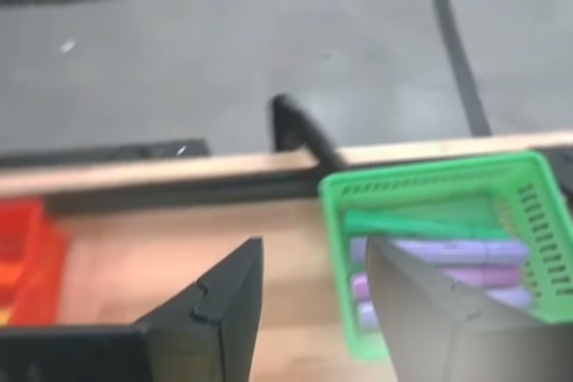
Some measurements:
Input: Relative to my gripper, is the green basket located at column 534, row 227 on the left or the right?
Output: right
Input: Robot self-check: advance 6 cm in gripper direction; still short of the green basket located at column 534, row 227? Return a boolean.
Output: true
